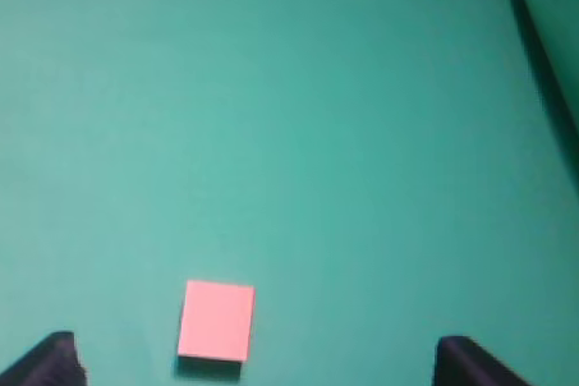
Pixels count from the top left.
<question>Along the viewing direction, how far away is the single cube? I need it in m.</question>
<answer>0.264 m</answer>
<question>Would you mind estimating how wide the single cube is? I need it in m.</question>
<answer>0.029 m</answer>
